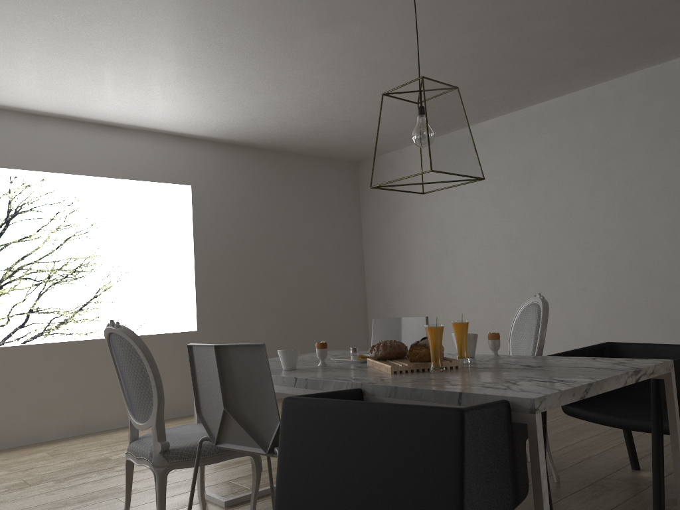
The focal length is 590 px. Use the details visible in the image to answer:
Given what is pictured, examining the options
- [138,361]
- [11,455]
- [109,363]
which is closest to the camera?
[138,361]

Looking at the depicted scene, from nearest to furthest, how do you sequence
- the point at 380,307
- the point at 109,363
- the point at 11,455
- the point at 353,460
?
1. the point at 353,460
2. the point at 11,455
3. the point at 109,363
4. the point at 380,307

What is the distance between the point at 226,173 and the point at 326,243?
4.25ft

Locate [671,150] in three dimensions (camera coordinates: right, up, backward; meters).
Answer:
(2.29, 0.72, -4.07)

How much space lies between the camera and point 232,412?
5.87 ft

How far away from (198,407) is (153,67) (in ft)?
8.18

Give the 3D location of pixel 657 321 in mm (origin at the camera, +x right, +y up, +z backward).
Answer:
(2221, -467, -4124)

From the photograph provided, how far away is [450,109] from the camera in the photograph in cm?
216

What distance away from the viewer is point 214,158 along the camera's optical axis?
17.4ft

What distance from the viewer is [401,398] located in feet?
5.75

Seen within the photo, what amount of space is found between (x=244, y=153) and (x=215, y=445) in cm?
399

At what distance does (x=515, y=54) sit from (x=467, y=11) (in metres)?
0.75

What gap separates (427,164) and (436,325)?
12.8 ft

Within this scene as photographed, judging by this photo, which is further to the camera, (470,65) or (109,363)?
(109,363)

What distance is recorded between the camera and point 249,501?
2591 millimetres

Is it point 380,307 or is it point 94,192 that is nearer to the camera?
point 94,192

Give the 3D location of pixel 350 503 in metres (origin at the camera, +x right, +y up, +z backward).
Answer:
(0.02, -0.60, -1.43)

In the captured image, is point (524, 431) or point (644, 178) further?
point (644, 178)

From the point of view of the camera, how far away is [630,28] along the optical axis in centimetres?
353

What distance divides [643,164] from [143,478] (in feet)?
12.6

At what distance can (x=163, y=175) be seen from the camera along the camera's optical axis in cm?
497

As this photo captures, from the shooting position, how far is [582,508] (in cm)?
226

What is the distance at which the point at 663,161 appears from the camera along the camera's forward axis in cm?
410
